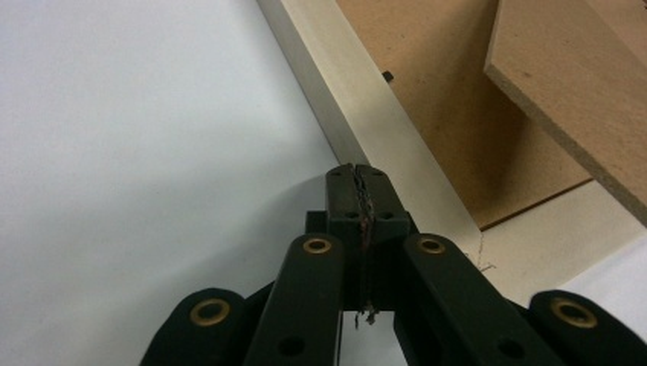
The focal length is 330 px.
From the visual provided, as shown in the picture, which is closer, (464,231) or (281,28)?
(464,231)

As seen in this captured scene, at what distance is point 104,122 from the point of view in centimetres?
11.8

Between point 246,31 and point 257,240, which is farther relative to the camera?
point 246,31

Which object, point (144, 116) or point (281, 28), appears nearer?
point (144, 116)

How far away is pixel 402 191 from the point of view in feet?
0.383

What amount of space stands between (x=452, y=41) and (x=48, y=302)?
0.214 m

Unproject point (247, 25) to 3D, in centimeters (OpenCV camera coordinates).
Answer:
(-3.6, -7.4, 15.5)

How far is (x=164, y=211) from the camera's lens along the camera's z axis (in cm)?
11.4

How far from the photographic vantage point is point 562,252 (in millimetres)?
136

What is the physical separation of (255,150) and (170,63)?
2.00 inches

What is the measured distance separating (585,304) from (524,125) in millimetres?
143

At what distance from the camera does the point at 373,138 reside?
0.122 metres

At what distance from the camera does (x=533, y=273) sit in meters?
0.126

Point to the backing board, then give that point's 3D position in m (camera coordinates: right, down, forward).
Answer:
[449, 130], at (0.063, -0.027, 0.167)

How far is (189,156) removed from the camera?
12.2 cm

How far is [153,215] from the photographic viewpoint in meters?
0.113

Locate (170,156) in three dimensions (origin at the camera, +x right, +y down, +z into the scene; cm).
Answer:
(-5.6, -1.0, 12.0)

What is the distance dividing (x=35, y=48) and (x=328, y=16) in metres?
0.115
